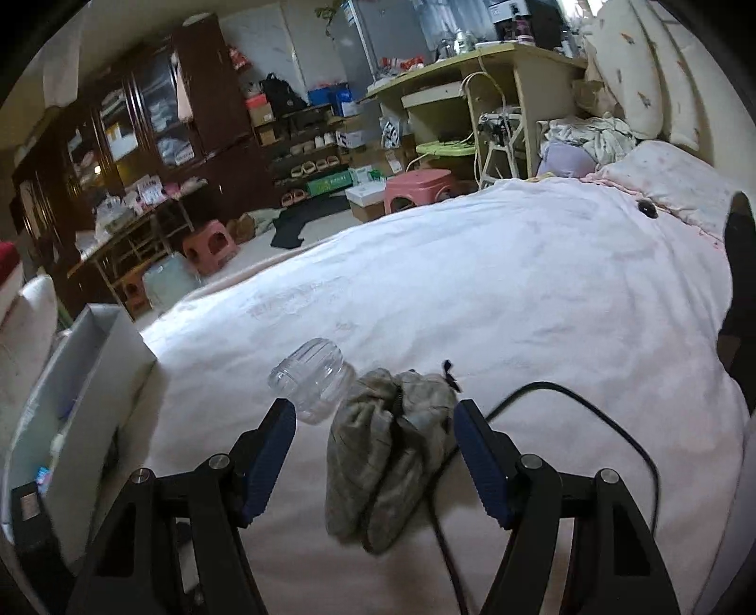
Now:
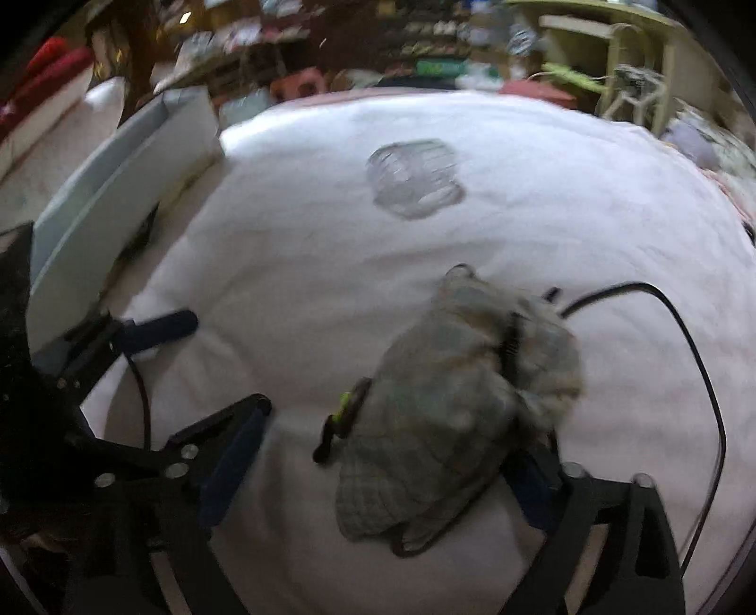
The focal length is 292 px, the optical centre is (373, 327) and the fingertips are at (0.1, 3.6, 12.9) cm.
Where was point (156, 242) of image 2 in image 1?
[126, 457]
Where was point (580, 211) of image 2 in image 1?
[463, 336]
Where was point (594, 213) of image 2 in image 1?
[476, 331]
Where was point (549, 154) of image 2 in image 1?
[424, 285]
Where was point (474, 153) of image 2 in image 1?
[357, 322]
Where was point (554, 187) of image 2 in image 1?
[435, 322]
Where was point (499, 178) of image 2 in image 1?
[382, 341]
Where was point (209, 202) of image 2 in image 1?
[159, 422]
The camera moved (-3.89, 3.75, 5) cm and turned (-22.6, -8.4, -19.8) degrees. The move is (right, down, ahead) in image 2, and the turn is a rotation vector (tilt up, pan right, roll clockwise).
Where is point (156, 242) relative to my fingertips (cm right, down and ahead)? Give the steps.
Match in image 1: (126, 457)
Lens distortion: too large to triangulate
Estimated depth ≈ 20.9 cm
Right of the camera ≈ -20.3 cm
Down from the camera ≈ -8.0 cm
Offset = (right, down, depth) − fingertips = (-20.3, -8.0, 20.9) − (0.1, 3.6, 12.9) = (-20.4, -11.6, 8.0) cm
Is that point where the fingertips would close? no
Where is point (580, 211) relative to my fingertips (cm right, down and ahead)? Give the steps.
Match in image 1: (463, 336)
Lens distortion: too large to triangulate
Estimated depth ≈ 16.1 cm
Right of the camera ≈ 15.2 cm
Down from the camera ≈ -8.5 cm
Offset = (right, down, depth) − fingertips = (15.2, -8.5, 16.1) − (0.1, 3.6, 12.9) = (15.1, -12.1, 3.2) cm
Is that point where the fingertips would close? no
